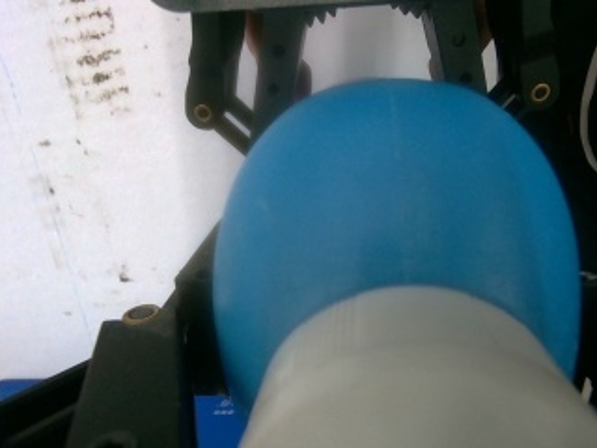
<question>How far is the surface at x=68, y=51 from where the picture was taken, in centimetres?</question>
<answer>Roughly 26.0 centimetres from the viewpoint.</answer>
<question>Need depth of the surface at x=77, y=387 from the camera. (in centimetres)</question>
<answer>8.4 centimetres, roughly.</answer>
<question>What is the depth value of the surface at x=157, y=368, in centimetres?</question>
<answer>Estimated at 7.1 centimetres.</answer>
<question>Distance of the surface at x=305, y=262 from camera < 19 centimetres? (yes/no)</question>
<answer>Yes</answer>
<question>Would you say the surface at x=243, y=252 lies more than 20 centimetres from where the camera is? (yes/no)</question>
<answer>No</answer>
